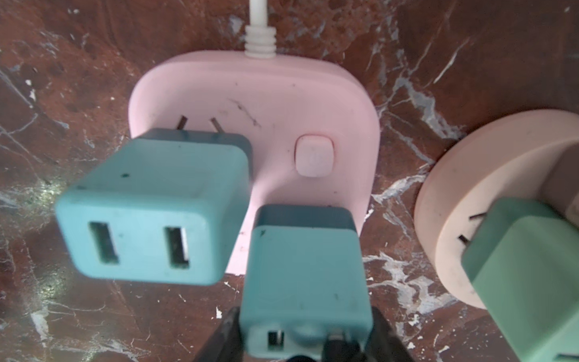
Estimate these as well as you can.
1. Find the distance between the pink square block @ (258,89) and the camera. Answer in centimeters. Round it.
9 cm.
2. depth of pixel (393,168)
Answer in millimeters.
142 mm.
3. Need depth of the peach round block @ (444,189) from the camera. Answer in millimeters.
126 mm.
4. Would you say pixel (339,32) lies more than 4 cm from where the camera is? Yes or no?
Yes.
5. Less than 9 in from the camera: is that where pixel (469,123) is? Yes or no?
Yes.
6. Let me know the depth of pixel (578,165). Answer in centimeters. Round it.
9 cm.
